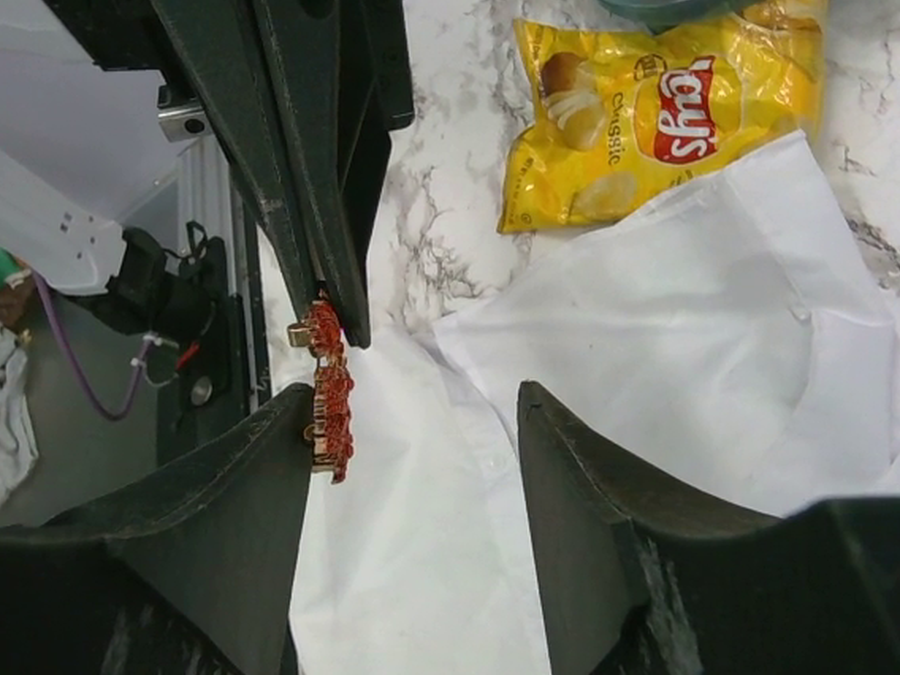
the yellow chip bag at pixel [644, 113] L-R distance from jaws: Right: 6in.
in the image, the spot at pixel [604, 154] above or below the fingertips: Above.
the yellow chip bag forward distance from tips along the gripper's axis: 12in.
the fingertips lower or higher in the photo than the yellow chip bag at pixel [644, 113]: Lower.
